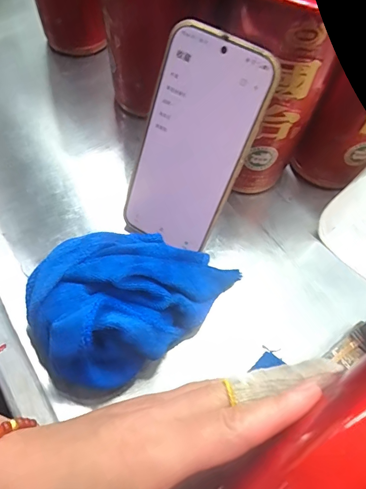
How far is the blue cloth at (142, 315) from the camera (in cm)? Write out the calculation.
Edges: (28, 277), (241, 277)
Real size across the line of sight ≈ 15.1 cm
Size in pixels = 241 - 28 = 213 px
Focal length ≈ 370 px
Distance from the camera = focal length · real size / size in pixels = 370 · 15.1 / 213 = 26.2 cm
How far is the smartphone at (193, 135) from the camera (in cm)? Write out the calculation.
Edges: (228, 33), (145, 233)
Real size across the line of sight ≈ 15.3 cm
Size in pixels = √((228 - 145)² + (233 - 33)²) = 217 px
Distance from the camera = focal length · real size / size in pixels = 370 · 15.3 / 217 = 26.1 cm
